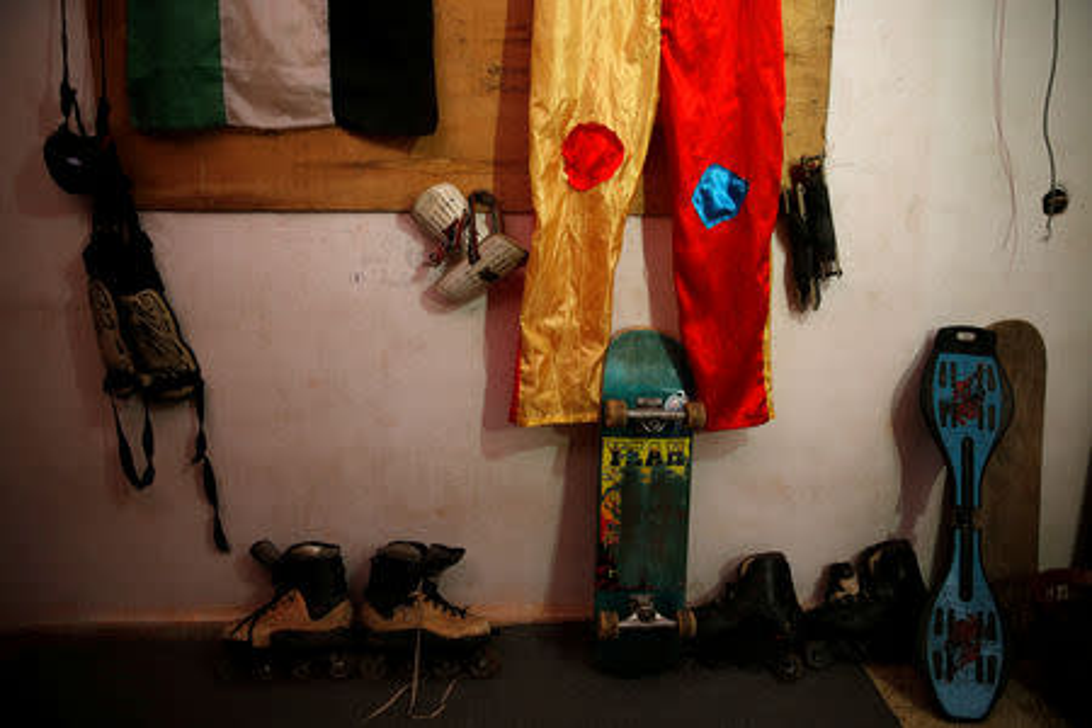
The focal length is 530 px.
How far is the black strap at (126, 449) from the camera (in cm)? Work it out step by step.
Opposite edges: (118, 400), (130, 485)
Actual size ≈ 25.9 cm
Size in the image = √((130 − 118)² + (485 − 400)²) = 86 px
Depth = focal length × actual size / size in the image = 530 × 25.9 / 86 = 159.6 cm
